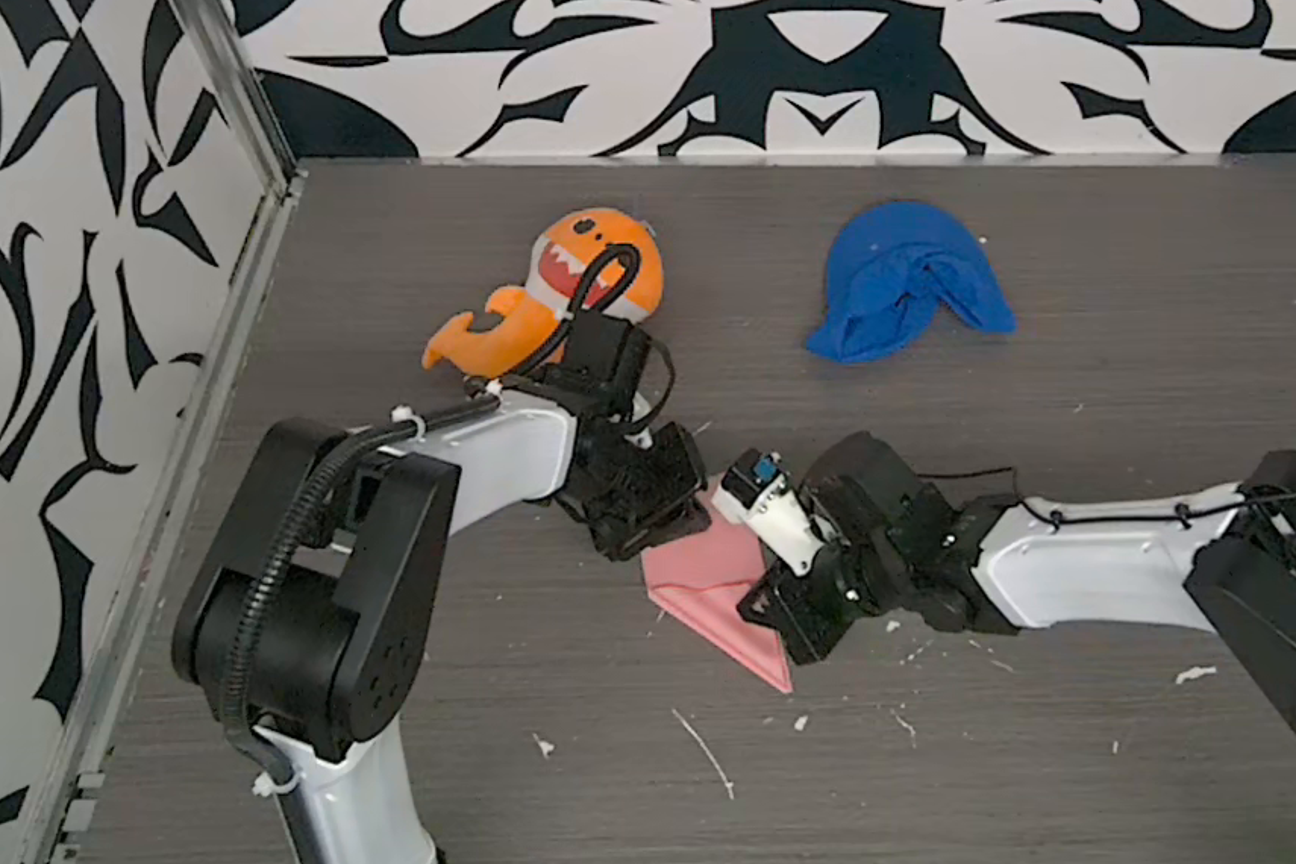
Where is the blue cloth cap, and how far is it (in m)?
(889, 272), 1.073 m
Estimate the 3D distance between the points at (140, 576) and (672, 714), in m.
0.49
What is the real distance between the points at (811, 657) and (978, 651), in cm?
16.3
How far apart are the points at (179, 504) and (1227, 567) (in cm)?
91.8
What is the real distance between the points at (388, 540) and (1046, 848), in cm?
55.3
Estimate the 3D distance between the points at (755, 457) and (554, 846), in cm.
30.9
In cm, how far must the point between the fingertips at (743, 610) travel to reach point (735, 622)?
1.2
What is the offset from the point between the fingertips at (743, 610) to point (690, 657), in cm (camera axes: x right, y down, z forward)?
-4.1, 3.4, -1.0
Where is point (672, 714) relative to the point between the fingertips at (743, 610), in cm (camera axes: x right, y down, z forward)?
-5.3, 6.8, -3.9
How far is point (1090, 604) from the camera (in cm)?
62.7
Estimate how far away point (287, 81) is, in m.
1.20
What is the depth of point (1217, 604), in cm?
50.7
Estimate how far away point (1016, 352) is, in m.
1.11
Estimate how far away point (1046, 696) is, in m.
0.88
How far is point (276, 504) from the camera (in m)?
0.52
